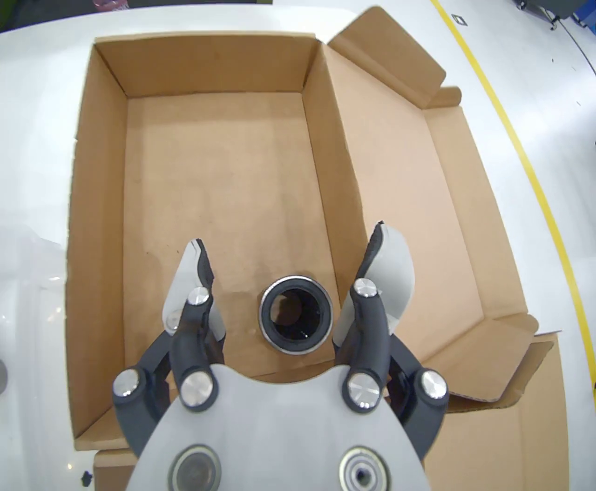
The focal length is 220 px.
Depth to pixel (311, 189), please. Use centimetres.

approximately 25 cm

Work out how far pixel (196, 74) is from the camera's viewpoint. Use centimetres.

approximately 23 cm

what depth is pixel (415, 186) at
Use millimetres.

approximately 238 mm

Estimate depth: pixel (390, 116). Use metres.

approximately 0.25 m

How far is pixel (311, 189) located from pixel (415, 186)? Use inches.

approximately 4 in

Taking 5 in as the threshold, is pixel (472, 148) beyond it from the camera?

yes

